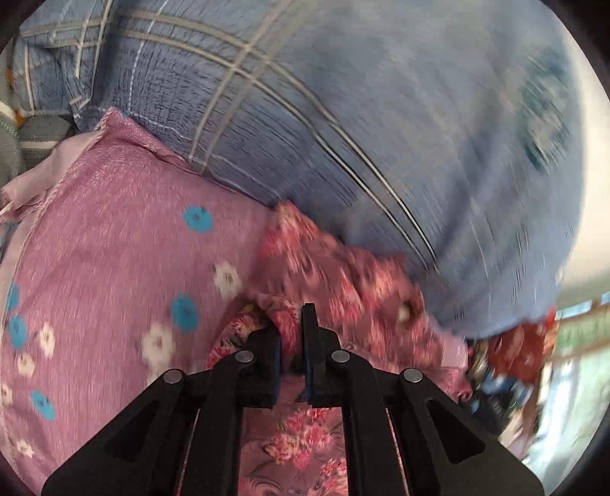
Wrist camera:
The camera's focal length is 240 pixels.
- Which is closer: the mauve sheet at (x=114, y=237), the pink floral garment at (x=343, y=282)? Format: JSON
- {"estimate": "mauve sheet"}
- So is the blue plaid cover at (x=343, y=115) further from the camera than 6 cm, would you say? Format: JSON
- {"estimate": true}
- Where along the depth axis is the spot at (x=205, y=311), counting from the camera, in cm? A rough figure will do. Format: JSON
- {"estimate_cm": 16}
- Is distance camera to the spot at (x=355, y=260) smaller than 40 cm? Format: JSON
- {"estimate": true}
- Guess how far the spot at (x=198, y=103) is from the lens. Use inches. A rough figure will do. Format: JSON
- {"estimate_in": 5}
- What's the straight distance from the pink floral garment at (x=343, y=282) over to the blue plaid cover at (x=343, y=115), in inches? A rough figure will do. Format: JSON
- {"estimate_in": 6}
